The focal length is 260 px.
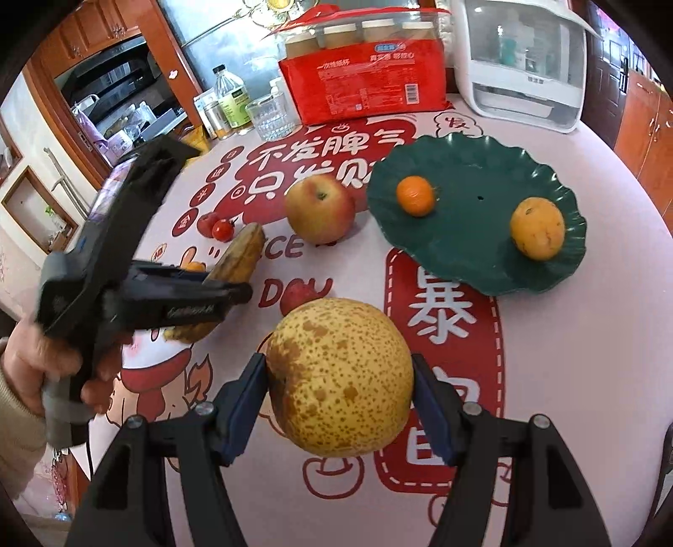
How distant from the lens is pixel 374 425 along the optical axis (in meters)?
0.081

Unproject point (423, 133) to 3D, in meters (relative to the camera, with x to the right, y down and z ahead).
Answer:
(0.135, -0.245, 0.333)

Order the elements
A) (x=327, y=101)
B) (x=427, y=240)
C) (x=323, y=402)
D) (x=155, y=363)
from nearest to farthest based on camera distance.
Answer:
(x=323, y=402) < (x=427, y=240) < (x=155, y=363) < (x=327, y=101)

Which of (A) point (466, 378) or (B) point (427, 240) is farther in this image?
(B) point (427, 240)

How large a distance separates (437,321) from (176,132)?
1.857m

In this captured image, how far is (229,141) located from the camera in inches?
20.52

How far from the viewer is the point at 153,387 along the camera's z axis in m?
0.217

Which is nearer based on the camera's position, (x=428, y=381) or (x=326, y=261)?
(x=428, y=381)

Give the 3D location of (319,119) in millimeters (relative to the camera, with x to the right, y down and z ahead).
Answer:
(-34, -319, 406)

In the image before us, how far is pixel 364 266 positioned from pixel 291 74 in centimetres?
37.9

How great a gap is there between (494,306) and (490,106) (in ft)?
1.333

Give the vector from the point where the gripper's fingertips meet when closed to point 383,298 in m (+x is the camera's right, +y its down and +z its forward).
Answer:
(0.037, -0.029, 0.081)

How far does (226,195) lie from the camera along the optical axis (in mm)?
364

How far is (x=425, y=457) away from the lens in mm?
139

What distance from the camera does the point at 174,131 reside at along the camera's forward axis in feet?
3.906

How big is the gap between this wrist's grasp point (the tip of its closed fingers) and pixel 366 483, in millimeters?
99

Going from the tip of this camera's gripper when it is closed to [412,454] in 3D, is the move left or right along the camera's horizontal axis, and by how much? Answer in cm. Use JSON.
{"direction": "right", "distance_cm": 5.0}

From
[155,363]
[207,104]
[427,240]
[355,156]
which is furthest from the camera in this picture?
[207,104]

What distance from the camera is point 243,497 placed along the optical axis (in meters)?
0.146

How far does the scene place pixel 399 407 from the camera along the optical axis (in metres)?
0.087

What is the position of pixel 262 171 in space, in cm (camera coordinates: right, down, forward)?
(-12.2, -19.2, 37.4)

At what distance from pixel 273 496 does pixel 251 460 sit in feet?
0.113

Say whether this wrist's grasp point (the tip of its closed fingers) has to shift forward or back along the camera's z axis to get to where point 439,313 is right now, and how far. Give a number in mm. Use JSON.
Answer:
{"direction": "forward", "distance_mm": 62}

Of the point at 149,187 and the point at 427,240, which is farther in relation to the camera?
the point at 427,240

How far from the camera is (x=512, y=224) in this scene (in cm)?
17.5

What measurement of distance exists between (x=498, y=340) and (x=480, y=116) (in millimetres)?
425

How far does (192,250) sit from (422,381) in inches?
13.15
